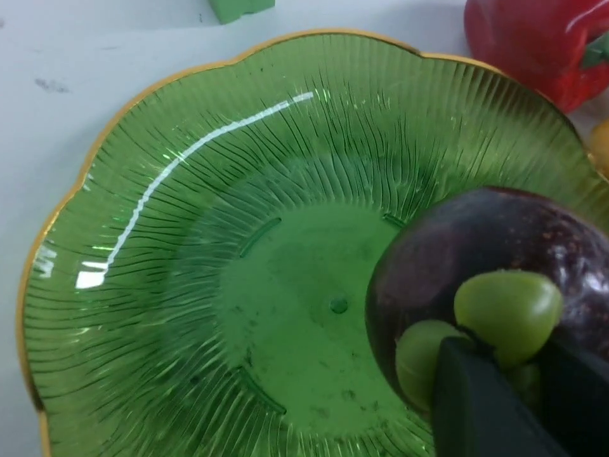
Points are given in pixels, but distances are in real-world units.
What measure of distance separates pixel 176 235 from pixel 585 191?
0.582 ft

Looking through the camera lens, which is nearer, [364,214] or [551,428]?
[551,428]

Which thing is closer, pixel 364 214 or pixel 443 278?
pixel 443 278

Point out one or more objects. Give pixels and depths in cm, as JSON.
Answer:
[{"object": "mangosteen", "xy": [505, 235], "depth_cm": 12.6}]

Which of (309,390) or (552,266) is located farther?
(309,390)

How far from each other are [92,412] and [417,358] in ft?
0.493

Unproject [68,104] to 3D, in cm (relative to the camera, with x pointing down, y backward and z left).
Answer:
(-7.1, -32.6, 13.5)

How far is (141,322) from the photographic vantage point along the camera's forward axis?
0.242 meters

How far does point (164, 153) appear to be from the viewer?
0.266 meters

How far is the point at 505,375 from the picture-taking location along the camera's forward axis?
11.1cm

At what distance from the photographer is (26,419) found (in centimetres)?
24.0

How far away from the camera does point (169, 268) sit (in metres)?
0.258

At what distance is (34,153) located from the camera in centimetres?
30.8

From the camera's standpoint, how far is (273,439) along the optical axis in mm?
228

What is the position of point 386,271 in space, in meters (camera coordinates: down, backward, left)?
(0.011, -0.141, -0.020)

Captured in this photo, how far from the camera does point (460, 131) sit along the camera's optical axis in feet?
0.879

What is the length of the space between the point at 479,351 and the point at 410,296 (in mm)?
25

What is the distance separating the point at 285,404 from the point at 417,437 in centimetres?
5.5
